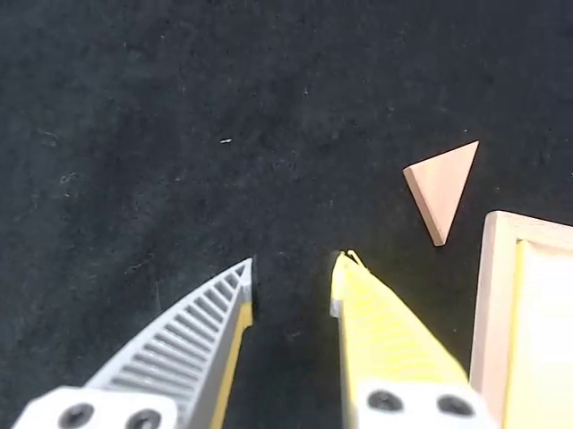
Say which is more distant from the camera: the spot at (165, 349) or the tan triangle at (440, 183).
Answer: the tan triangle at (440, 183)
